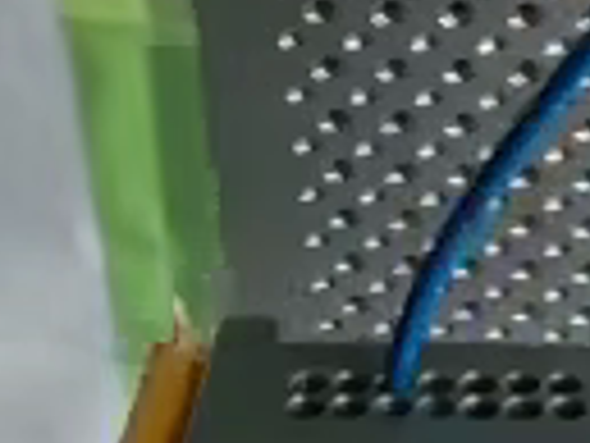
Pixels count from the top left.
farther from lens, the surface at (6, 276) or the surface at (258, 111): The surface at (6, 276).
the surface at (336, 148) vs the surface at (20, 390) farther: The surface at (20, 390).
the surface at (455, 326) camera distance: 48.2 centimeters.
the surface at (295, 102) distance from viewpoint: 42.7 centimeters.
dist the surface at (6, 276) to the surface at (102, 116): 9.2 centimeters.
